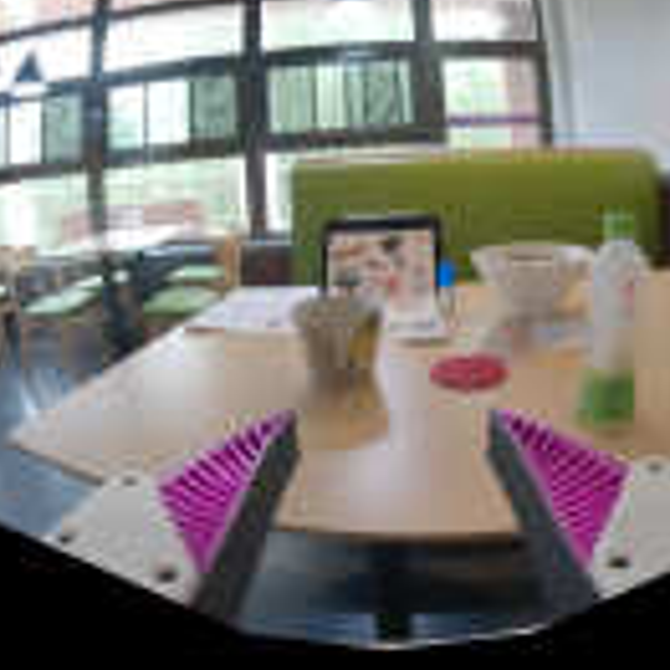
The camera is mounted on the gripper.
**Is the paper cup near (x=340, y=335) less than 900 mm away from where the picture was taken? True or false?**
true

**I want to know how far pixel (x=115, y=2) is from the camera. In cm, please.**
around 267.7 cm

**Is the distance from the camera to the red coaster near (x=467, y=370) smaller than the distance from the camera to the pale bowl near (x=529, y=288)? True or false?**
true

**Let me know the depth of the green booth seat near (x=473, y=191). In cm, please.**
around 134.1 cm

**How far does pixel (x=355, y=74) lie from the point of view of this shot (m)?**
around 2.920 m

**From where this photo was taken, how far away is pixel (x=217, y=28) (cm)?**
around 280.0 cm

